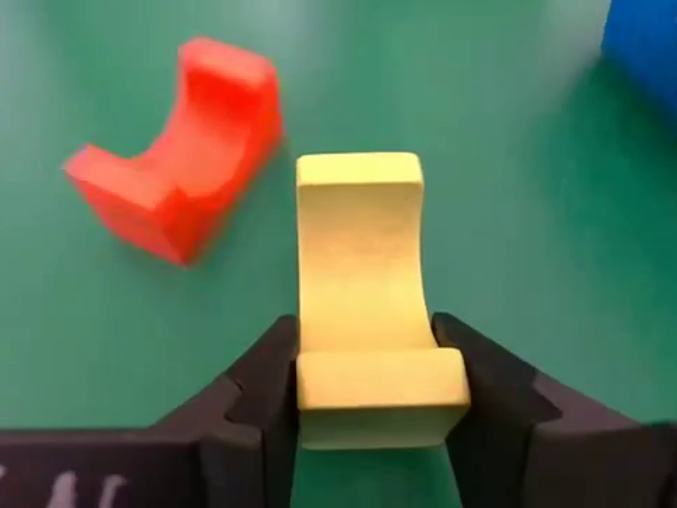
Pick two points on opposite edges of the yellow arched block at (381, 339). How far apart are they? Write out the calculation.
Real span: about 6.4 cm
Endpoints: (374, 153), (386, 448)
Span in the image = sqrt((386 - 374)^2 + (448 - 153)^2) = 295 px
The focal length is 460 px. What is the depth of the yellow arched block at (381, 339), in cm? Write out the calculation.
Depth = focal length * real span / span in the image = 460 * 6.4 / 295 = 10.0 cm
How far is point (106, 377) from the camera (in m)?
0.127
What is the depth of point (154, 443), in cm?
3.4
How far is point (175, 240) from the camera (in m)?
0.131
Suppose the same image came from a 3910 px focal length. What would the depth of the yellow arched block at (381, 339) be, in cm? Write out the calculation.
Depth = focal length * real span / span in the image = 3910 * 6.4 / 295 = 84.8 cm
